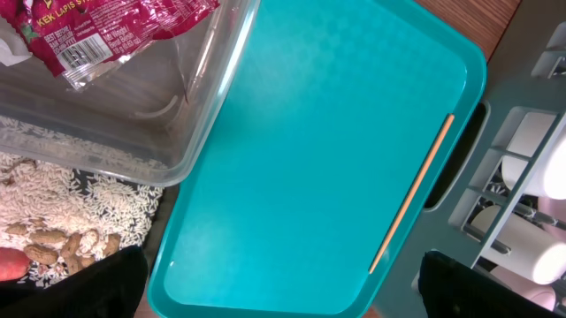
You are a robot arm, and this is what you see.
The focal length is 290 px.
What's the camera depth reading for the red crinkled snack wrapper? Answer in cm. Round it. 20 centimeters or so.
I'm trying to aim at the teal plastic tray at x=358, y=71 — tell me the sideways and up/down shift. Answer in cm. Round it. Move 8 centimeters to the right and 2 centimeters up.
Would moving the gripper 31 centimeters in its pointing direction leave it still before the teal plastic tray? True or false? False.
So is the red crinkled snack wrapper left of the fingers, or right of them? left
